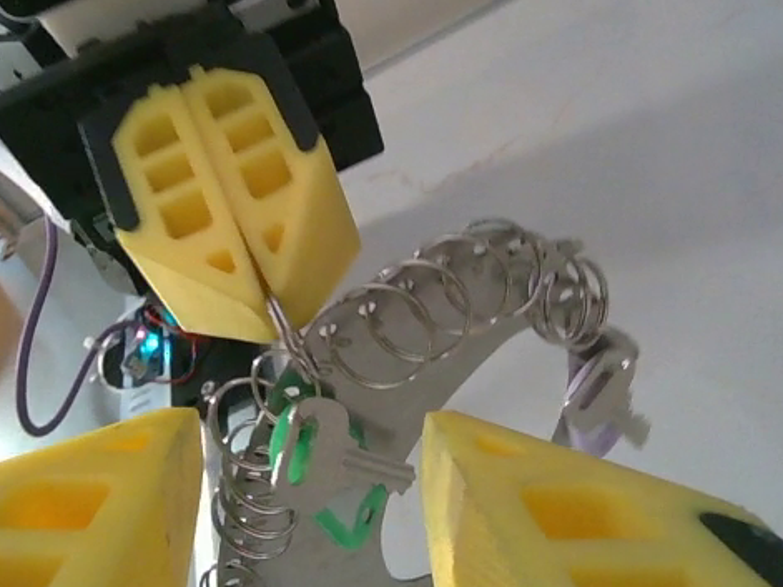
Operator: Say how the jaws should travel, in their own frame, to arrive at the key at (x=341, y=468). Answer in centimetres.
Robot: right by 0.7, down by 4.3 and forward by 3.3
